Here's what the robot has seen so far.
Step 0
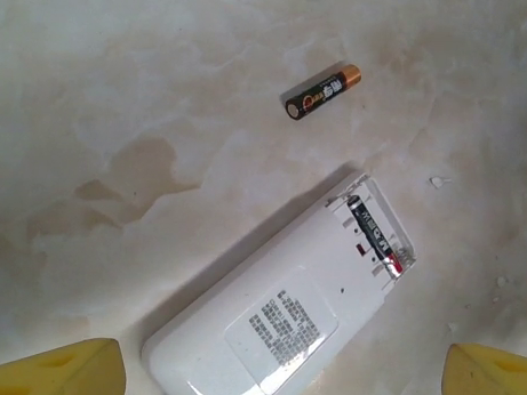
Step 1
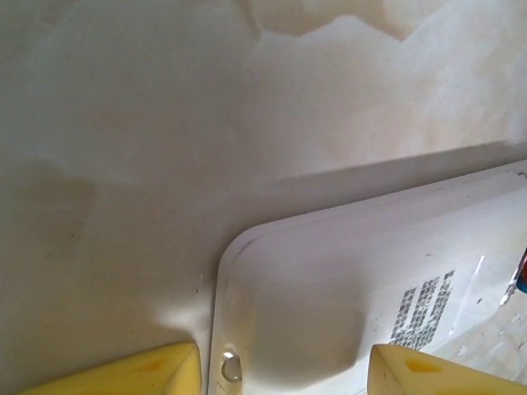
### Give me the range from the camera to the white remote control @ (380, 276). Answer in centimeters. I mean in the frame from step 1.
8.6 cm

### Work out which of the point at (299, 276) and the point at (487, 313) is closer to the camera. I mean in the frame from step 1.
the point at (299, 276)

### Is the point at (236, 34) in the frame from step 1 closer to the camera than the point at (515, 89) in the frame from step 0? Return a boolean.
true

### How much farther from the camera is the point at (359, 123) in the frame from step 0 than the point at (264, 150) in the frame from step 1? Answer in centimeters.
14.5 cm

